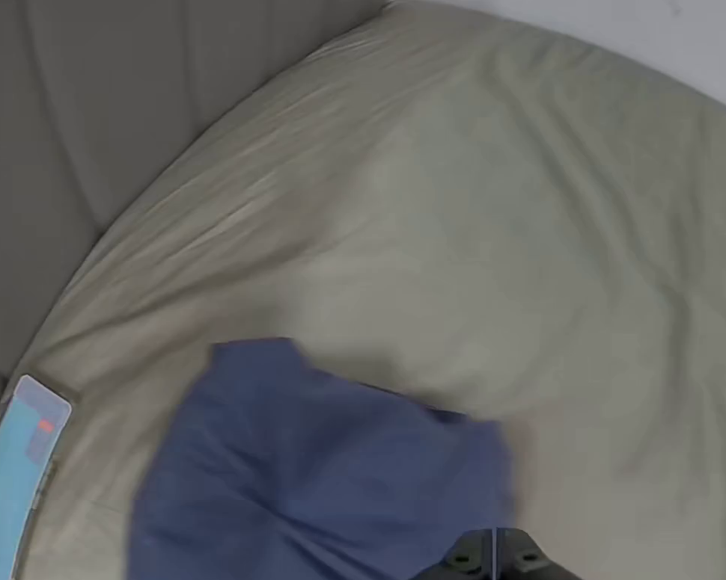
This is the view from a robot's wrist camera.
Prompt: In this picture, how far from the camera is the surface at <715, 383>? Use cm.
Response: 27.2

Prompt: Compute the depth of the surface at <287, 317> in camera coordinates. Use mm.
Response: 316

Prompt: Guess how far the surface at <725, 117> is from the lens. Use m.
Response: 0.661

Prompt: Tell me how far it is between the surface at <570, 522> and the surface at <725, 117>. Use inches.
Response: 38.0

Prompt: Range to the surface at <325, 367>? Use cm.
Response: 29.1

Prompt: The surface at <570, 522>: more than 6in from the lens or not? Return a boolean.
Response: True

